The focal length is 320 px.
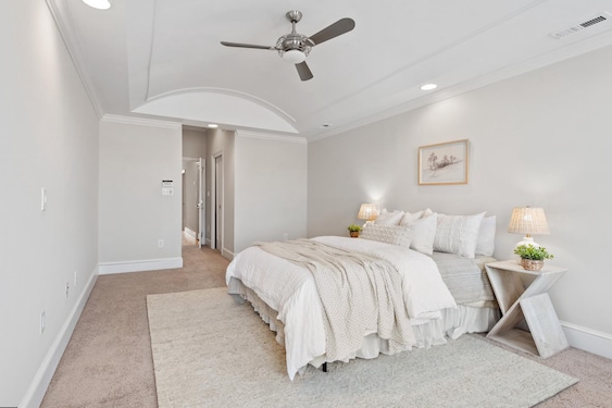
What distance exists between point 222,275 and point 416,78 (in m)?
3.70

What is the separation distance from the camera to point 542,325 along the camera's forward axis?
2667 millimetres

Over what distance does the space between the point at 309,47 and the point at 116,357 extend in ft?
9.12

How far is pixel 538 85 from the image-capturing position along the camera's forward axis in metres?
3.00

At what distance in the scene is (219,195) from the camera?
681 cm

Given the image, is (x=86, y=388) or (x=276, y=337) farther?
(x=276, y=337)

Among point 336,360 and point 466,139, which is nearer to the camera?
point 336,360

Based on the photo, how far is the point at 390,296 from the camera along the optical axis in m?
2.38

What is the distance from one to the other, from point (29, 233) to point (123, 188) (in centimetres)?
348

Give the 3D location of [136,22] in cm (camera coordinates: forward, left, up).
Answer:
(246, 134, 143)

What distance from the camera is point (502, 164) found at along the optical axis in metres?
3.25

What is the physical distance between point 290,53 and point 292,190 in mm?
3811

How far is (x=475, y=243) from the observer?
3.17 m

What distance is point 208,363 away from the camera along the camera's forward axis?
2.29 meters

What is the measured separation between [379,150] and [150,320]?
3533 mm

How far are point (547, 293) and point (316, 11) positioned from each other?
3.07 meters

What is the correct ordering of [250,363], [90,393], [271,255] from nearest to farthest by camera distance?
[90,393] < [250,363] < [271,255]

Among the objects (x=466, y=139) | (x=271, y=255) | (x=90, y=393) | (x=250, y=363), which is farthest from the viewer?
(x=466, y=139)

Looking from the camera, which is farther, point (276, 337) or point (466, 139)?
point (466, 139)

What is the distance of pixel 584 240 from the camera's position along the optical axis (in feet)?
8.94

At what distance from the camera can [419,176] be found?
405 cm

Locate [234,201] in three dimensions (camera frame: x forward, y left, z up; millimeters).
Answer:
(5680, 1285, 40)

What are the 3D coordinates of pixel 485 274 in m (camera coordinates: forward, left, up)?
(2.99, -1.60, -0.63)
